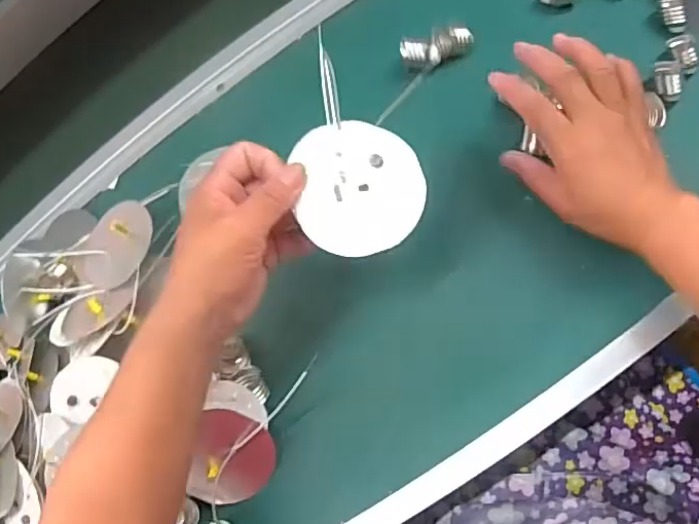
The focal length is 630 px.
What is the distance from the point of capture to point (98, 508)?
0.283m

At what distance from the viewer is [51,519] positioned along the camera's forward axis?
0.285 m

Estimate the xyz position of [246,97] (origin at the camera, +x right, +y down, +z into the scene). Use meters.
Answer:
(-0.090, -0.147, 0.543)

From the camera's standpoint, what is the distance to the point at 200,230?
1.108 feet

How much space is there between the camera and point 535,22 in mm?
489

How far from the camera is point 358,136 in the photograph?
1.202ft

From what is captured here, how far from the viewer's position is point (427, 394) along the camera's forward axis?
44.1cm

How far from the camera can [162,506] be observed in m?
0.318

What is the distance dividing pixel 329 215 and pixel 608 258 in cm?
21.9

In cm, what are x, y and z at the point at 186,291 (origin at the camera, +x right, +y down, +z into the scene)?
(-8.6, 1.5, 32.7)

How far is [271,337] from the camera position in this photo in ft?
1.524

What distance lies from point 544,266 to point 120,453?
1.025 ft

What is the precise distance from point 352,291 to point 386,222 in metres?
0.117

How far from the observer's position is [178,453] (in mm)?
327

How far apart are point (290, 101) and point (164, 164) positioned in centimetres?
12.6

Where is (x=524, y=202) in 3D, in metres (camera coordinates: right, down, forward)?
(0.129, -0.045, 0.455)
